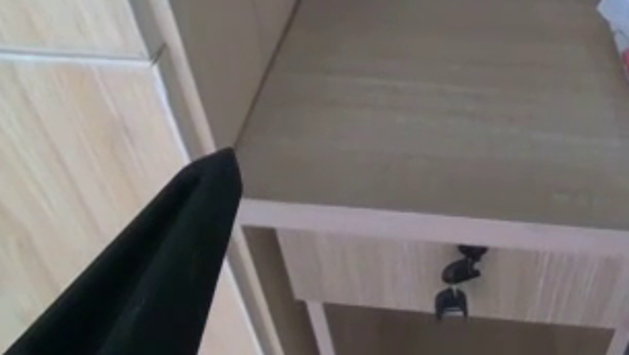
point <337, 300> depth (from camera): 0.560 metres
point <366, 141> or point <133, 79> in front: Point <133, 79>
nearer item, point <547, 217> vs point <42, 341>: Point <42, 341>
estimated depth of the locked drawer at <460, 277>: 0.468 metres
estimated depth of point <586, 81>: 0.503 metres
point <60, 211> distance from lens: 0.522 metres
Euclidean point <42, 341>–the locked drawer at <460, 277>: 0.404 metres
